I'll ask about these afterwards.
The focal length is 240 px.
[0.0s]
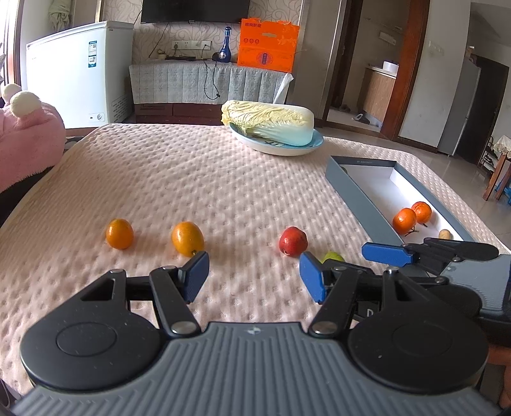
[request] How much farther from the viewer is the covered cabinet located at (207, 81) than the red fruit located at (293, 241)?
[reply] The camera's distance to the covered cabinet located at (207, 81) is greater than its distance to the red fruit located at (293, 241) by 52.2 inches.
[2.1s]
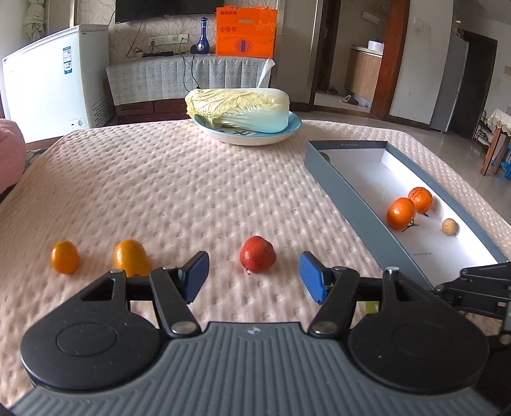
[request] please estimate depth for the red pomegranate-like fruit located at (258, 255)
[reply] From where the picture was taken, the red pomegranate-like fruit located at (258, 255) is about 7.7 inches away.
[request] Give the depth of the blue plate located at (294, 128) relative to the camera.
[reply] The z-distance from the camera to the blue plate located at (294, 128) is 16.8 inches.
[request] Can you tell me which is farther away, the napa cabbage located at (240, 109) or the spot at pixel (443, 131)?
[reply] Comparing the napa cabbage located at (240, 109) with the spot at pixel (443, 131), the object at greater depth is the spot at pixel (443, 131).
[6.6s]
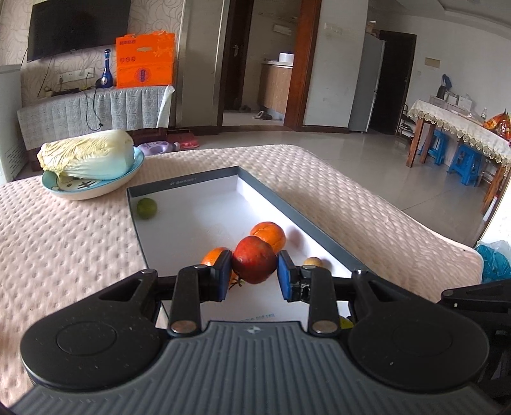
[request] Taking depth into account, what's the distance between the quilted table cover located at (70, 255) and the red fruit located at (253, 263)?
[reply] distance from the quilted table cover located at (70, 255) to the red fruit located at (253, 263) is roughly 9.3 inches
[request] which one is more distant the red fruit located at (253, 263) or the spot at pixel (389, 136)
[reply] Seen from the camera, of the red fruit located at (253, 263) and the spot at pixel (389, 136) the further one is the spot at pixel (389, 136).
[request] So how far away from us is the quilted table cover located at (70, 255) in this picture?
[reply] Looking through the camera, the quilted table cover located at (70, 255) is about 8.5 inches away.
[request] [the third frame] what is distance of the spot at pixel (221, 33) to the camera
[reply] The camera sees the spot at pixel (221, 33) at a depth of 67.3 inches.
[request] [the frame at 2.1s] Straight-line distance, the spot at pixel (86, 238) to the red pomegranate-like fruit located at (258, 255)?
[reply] Measured in 3D, the distance from the spot at pixel (86, 238) to the red pomegranate-like fruit located at (258, 255) is 7.5 inches.
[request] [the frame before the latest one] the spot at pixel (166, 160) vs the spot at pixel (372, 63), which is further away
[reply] Of the spot at pixel (166, 160) and the spot at pixel (372, 63), the camera is farther from the spot at pixel (372, 63).
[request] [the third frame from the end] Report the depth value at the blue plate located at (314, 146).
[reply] The z-distance from the camera to the blue plate located at (314, 146) is 17.8 inches.
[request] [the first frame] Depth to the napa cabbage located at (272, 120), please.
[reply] The napa cabbage located at (272, 120) has a depth from the camera of 18.0 inches.
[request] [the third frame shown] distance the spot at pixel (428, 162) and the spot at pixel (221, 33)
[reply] The segment joining the spot at pixel (428, 162) and the spot at pixel (221, 33) has a length of 122.0 inches.
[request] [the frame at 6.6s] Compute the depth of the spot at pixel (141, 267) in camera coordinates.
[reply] The distance from the camera to the spot at pixel (141, 267) is 8.9 inches.
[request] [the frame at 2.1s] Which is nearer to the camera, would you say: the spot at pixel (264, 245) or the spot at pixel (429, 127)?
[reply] Out of the spot at pixel (264, 245) and the spot at pixel (429, 127), closest to the camera is the spot at pixel (264, 245).
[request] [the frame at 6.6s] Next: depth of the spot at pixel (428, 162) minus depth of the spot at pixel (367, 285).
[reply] The depth of the spot at pixel (428, 162) exceeds that of the spot at pixel (367, 285) by 103.7 inches.
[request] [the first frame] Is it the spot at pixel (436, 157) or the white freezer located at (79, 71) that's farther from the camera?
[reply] Between the white freezer located at (79, 71) and the spot at pixel (436, 157), the one that lies farther from the camera is the spot at pixel (436, 157).
